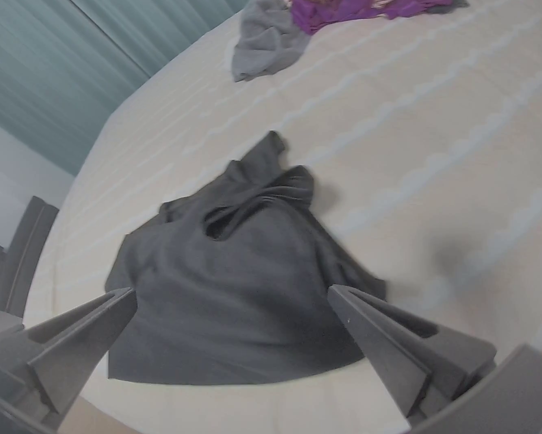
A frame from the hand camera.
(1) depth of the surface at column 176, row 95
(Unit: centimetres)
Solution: Around 50.7 cm.
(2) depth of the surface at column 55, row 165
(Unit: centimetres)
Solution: Around 153.1 cm.
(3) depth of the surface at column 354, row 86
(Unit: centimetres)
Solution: Around 22.4 cm.
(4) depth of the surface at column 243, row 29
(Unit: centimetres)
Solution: Around 28.8 cm.
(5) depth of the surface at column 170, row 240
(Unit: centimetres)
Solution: Around 20.9 cm.
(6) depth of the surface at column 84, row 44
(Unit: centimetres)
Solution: Around 78.8 cm.
